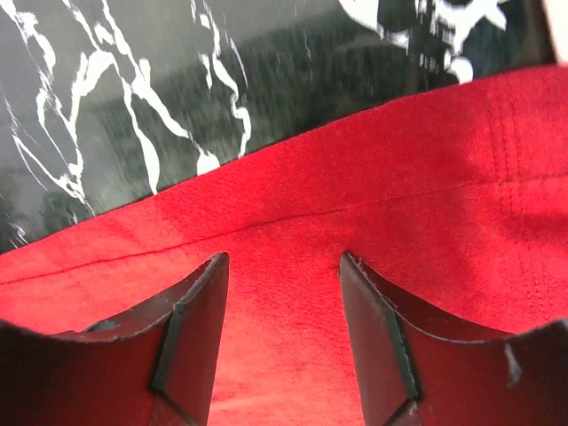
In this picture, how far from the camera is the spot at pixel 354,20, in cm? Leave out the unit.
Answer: 11.7
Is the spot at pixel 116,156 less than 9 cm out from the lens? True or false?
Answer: False.
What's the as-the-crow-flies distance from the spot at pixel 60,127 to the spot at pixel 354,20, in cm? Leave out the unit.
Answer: 13.3
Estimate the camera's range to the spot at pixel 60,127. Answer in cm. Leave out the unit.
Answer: 15.5
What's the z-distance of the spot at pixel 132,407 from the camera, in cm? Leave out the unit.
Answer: 6.4
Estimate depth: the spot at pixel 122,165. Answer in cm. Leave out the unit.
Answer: 15.6
